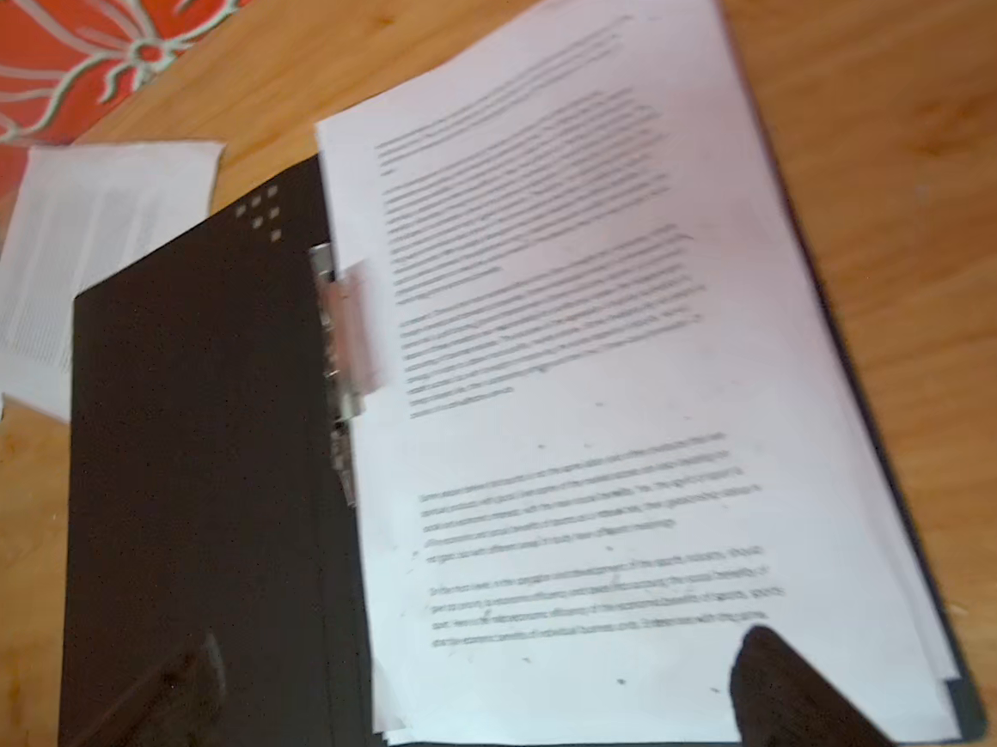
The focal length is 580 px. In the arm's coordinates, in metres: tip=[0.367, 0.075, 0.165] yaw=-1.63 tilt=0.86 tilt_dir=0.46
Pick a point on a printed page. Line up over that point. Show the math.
Printed page: at (624, 490)
Spot straight below the gripper: (673, 560)
Offset right in the image ~ -0.016 m
Offset up in the image ~ 0.024 m
Image right, in the arm's axes = (cos(yaw), sin(yaw)) = (cos(-1.63), sin(-1.63)) = (-0.059, -0.998)
Image up, in the arm's axes = (-sin(yaw), cos(yaw)) = (0.998, -0.059)
Move = offset right * image right + offset up * image up = -0.016 * (-0.059, -0.998) + 0.024 * (0.998, -0.059) = (0.025, 0.015) m
Target = tip + move = (0.367, 0.075) + (0.025, 0.015) = (0.392, 0.090) m
Length of the move = sqrt(0.025**2 + 0.015**2) = 0.029 m
Already lined up (within 0.02 m)? 0.029 >= 0.02, so no
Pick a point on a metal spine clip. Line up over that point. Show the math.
Metal spine clip: at (332, 294)
Spot straight below the gripper: (673, 560)
Offset right in the image ~ -0.169 m
Offset up in the image ~ 0.123 m
Image right, in the arm's axes = (cos(yaw), sin(yaw)) = (cos(-1.63), sin(-1.63)) = (-0.059, -0.998)
Image up, in the arm's axes = (-sin(yaw), cos(yaw)) = (0.998, -0.059)
Move = offset right * image right + offset up * image up = -0.169 * (-0.059, -0.998) + 0.123 * (0.998, -0.059) = (0.133, 0.161) m
Target = tip + move = (0.367, 0.075) + (0.133, 0.161) = (0.500, 0.236) m
Length of the move = sqrt(0.133**2 + 0.161**2) = 0.209 m
Already lined up (within 0.02 m)? 0.209 >= 0.02, so no
